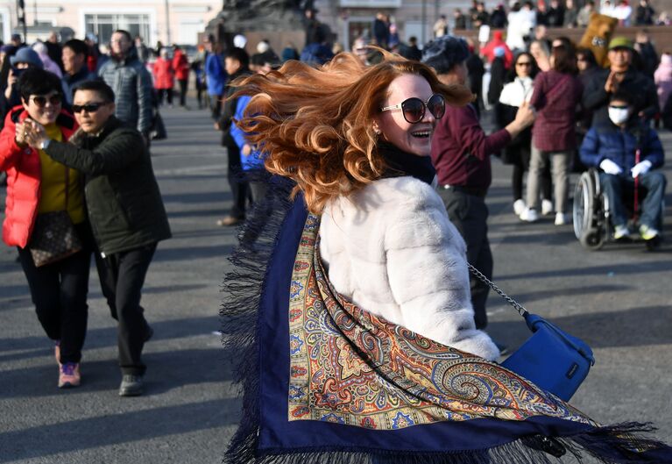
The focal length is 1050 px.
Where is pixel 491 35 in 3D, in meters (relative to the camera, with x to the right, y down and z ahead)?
(4.60, -5.82, 31.12)

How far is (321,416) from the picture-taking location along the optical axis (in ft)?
10.2

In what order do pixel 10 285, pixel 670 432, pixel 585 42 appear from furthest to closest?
pixel 585 42 > pixel 10 285 > pixel 670 432

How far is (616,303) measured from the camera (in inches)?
293

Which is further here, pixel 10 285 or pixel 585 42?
pixel 585 42

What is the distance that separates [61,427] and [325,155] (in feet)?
8.52

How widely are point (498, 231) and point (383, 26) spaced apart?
19.7 m

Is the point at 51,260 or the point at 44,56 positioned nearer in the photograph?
the point at 51,260

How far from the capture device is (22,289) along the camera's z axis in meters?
7.91

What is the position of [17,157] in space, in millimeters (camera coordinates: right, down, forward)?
(-1680, -392, 5531)

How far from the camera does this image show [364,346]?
3098 millimetres

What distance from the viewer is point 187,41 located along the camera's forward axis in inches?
2256

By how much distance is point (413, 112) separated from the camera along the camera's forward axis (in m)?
3.20

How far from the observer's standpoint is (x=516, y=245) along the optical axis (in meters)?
9.47

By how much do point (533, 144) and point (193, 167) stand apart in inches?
235

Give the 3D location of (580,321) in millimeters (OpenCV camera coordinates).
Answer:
(1627, 595, 6988)

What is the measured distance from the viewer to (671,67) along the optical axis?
1911cm

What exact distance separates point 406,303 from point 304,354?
0.36 m

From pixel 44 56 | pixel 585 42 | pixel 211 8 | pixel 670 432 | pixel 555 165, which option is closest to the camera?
pixel 670 432

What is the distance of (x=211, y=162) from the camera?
51.0 feet

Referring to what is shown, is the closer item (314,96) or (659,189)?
(314,96)

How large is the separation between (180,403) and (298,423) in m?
2.45

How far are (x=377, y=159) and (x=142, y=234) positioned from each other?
2604 mm
